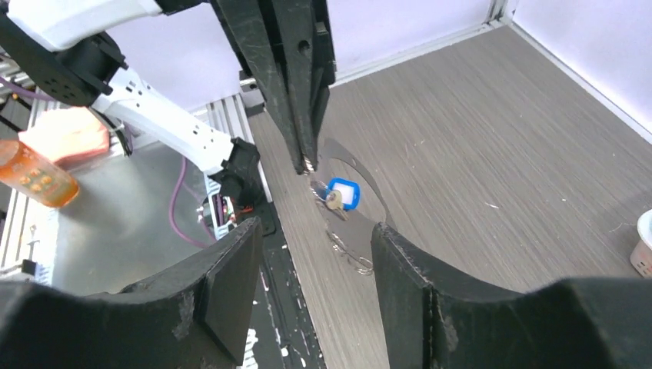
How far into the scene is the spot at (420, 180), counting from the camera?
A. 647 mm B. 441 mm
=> A
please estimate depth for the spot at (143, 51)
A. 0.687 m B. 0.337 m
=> A
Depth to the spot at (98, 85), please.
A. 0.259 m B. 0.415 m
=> B
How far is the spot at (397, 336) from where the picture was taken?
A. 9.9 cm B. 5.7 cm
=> A
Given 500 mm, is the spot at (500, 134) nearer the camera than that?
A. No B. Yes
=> A
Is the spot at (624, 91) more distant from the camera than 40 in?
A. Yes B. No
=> B
